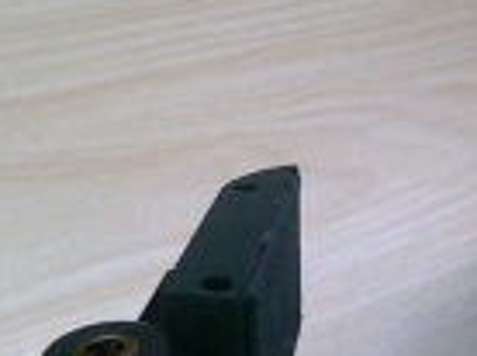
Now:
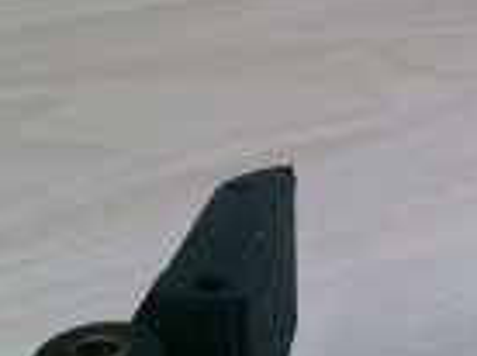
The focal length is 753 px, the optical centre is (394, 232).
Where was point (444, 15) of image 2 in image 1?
[326, 103]
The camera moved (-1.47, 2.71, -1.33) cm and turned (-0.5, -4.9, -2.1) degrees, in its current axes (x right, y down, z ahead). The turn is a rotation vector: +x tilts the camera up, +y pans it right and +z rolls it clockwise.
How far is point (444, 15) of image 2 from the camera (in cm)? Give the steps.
In image 1: (326, 103)
Lens distortion: small
Corrected for the turn = (326, 103) rotated by (0.5, 4.9, 2.1) degrees = (395, 96)
Parallax in y = 96 − 15 = 81 px
Pixels from centre = 96 − 232 = -136 px
Depth = (focal length × move down − pixels from centre × move ahead) / parallax = (753 × 2.71 − (-136) × (-1.33)) / 81 = (2040.63 − 180.88) / 81 = 1859.75 / 81 = 23.0 cm
